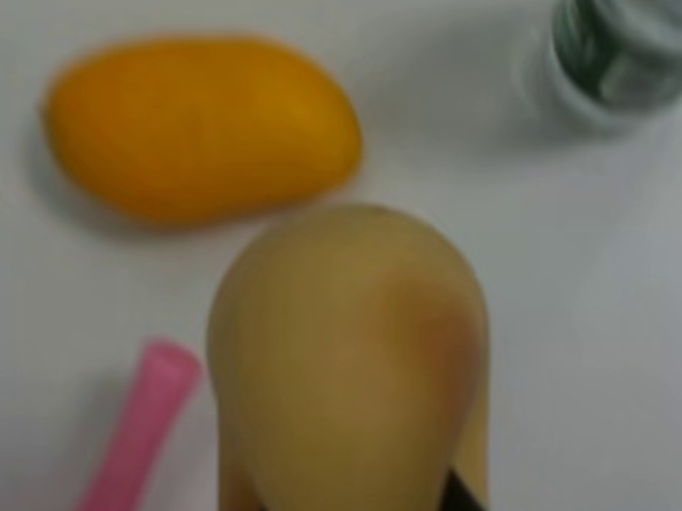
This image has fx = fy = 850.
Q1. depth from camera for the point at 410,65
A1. Its depth is about 35.2 cm.

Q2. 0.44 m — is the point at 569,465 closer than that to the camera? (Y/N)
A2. Y

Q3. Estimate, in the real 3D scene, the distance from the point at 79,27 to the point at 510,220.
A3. roughly 19.4 cm

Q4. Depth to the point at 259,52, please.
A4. That's 32.2 cm.

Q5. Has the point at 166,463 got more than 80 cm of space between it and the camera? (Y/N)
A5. N

